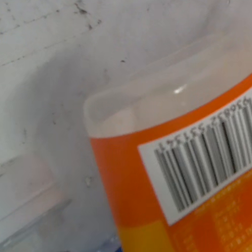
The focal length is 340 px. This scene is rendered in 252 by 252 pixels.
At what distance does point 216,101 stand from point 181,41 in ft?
0.202

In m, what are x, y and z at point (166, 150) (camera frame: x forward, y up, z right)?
(0.091, -0.006, 0.011)

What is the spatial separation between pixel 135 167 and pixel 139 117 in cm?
1.2

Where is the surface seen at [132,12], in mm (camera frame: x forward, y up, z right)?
(149, 46, 3)

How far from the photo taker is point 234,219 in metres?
0.108

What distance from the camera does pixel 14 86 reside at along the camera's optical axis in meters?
0.171

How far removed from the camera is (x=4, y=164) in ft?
0.580

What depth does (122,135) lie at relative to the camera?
0.094m

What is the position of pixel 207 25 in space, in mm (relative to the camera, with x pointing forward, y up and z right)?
(139, 39, 33)

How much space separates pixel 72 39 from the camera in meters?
0.159

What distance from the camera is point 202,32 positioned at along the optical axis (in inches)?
5.49

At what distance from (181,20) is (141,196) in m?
0.076

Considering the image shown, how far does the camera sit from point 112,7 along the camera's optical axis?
0.151m

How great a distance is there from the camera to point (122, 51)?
153mm

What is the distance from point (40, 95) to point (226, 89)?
0.099 meters

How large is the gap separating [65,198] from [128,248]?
0.228ft

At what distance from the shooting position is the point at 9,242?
0.594 ft
